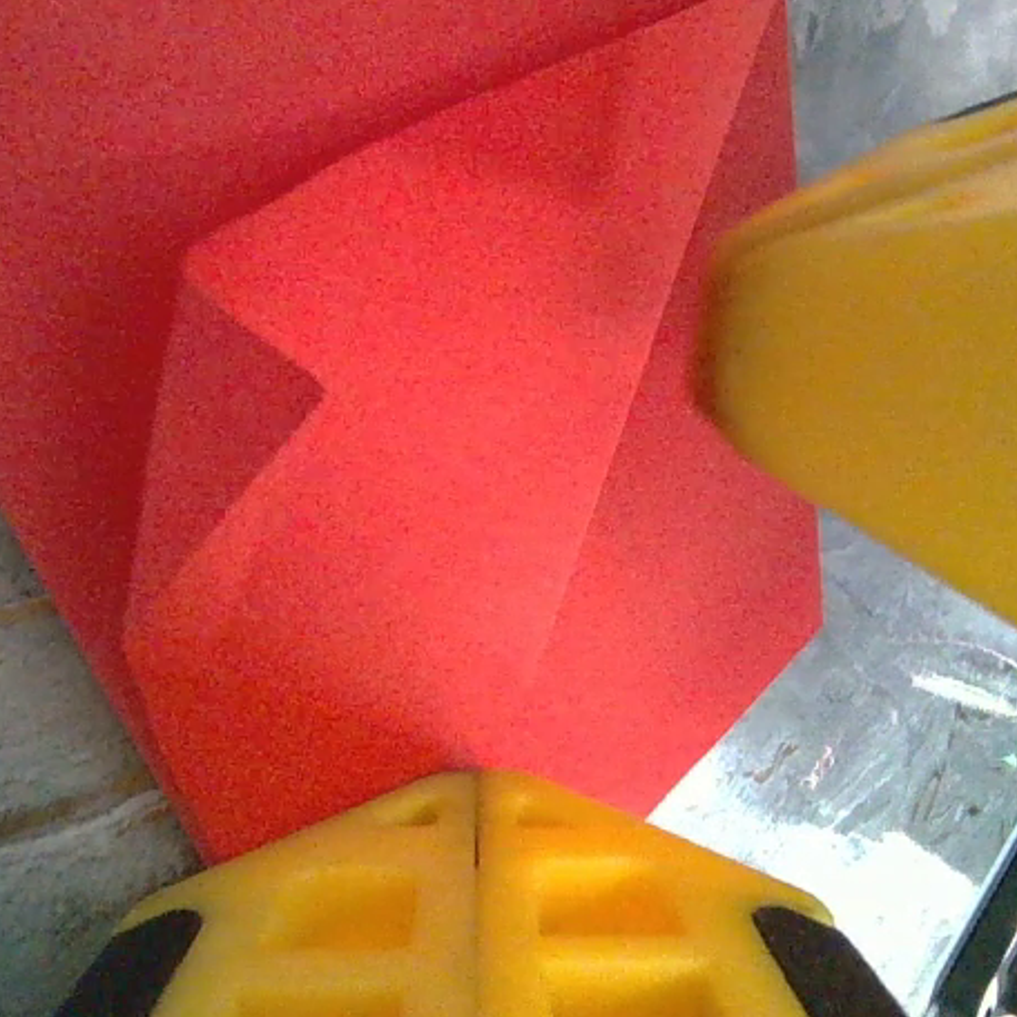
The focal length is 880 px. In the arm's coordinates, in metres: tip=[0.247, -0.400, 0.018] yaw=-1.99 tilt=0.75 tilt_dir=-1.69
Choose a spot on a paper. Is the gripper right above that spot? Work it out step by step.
Paper: pixel (404, 402)
Spot straight below the gripper: (460, 813)
Error right in the picture ≈ -0.008 m
Error up in the picture ≈ 0.046 m
Picture right, in the arm's axes = (cos(yaw), sin(yaw)) = (cos(-1.99), sin(-1.99)) = (-0.407, -0.913)
Picture up, in the arm's axes = (-sin(yaw), cos(yaw)) = (0.913, -0.407)
Move = error right × picture right + error up × picture up = -0.008 × (-0.407, -0.913) + 0.046 × (0.913, -0.407) = (0.045, -0.011) m
Target = tip + move = (0.247, -0.400) + (0.045, -0.011) = (0.292, -0.411) m
Distance to move = √(0.045² + (-0.011)²) = 0.046 m
Lined up (within 0.02 m)? 0.046 ≥ 0.02, so no
